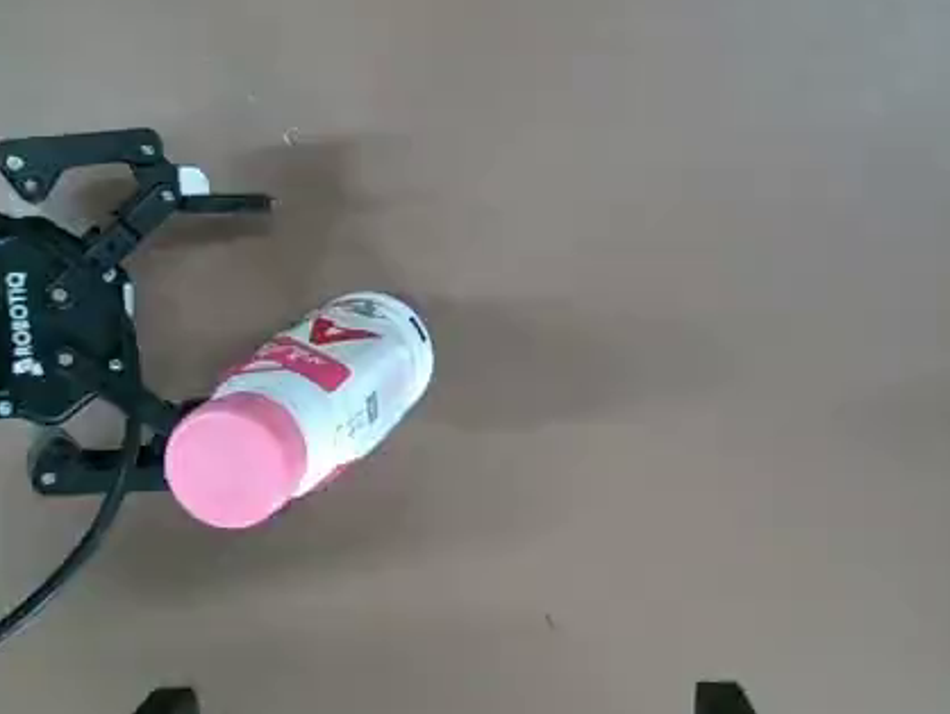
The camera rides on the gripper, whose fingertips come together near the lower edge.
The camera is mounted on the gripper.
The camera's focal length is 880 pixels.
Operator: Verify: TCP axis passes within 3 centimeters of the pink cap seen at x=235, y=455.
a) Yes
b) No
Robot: b
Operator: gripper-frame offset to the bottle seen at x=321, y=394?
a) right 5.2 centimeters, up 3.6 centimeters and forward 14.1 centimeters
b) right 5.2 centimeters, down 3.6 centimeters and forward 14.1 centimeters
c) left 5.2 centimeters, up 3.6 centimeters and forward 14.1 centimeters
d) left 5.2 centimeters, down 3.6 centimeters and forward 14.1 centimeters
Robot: c
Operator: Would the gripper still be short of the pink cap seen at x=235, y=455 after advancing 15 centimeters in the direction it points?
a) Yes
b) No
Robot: b
